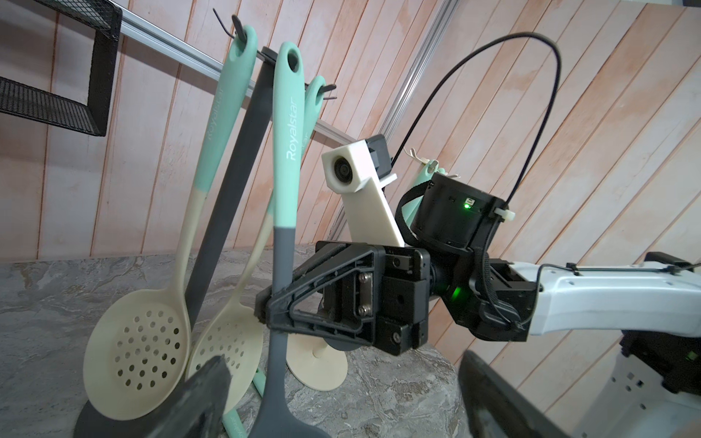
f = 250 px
Prompt: Do I correct left or right to get aligned with the mint-green handle at pixel (237, 70)?
[A] left
[B] right
Response: [A]

Prompt: How far should the end effector advance along its axis to be level with the mint-green handle at pixel (237, 70)?
[A] 12 centimeters
[B] 37 centimeters
[C] 21 centimeters
[D] 6 centimeters
Response: [A]

Prompt: In the camera on the hand, the mint-green handle at pixel (237, 70) is how much up or down from the gripper center line?
[A] 10 centimeters up
[B] 10 centimeters down
Response: [A]

